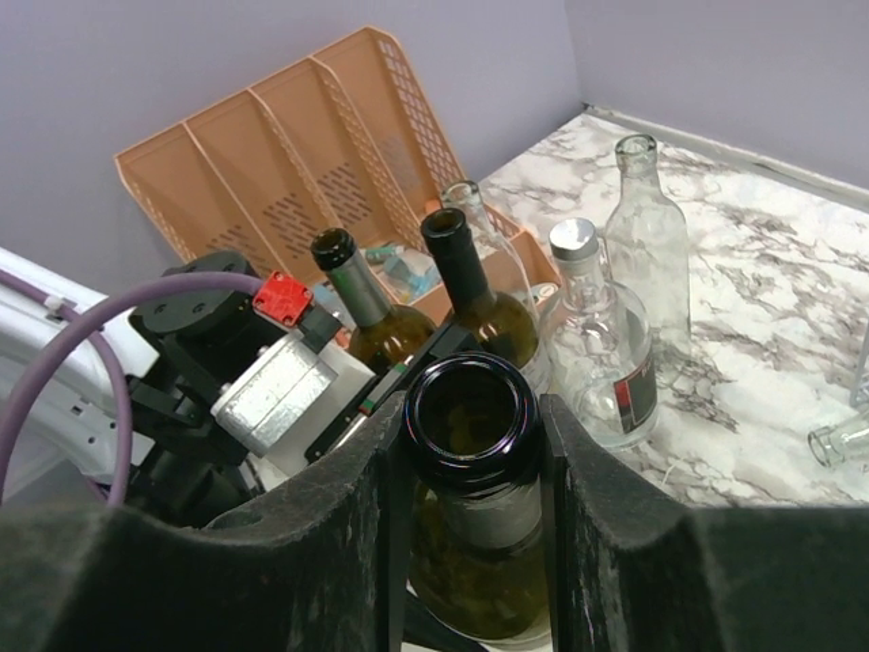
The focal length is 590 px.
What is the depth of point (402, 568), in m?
0.120
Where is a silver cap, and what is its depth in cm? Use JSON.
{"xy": [573, 241], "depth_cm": 40.7}
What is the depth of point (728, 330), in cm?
61.0
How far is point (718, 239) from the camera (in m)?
0.700
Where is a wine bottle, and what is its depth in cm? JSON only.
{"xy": [393, 332], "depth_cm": 42.6}
